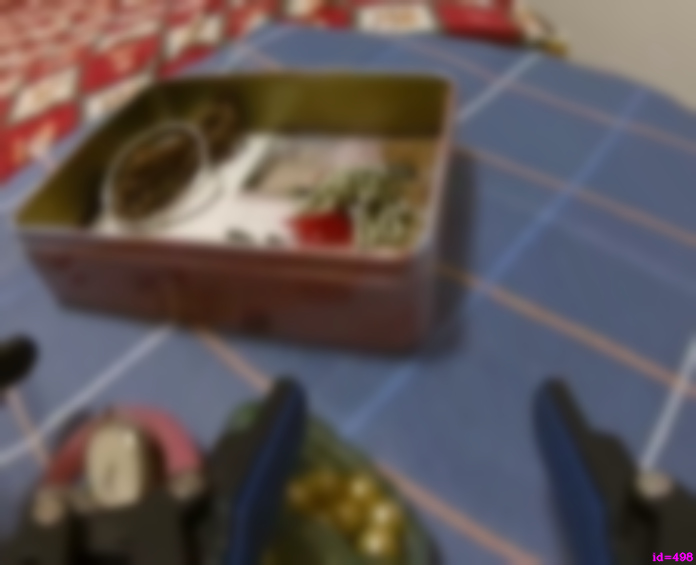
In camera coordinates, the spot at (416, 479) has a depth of 0.15 metres.
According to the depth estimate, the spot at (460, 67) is 0.33 metres from the camera.
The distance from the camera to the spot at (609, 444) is 0.08 metres.
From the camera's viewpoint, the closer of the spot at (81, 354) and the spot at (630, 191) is the spot at (81, 354).
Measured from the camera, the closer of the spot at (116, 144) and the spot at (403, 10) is the spot at (116, 144).
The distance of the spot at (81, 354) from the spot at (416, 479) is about 0.15 metres.
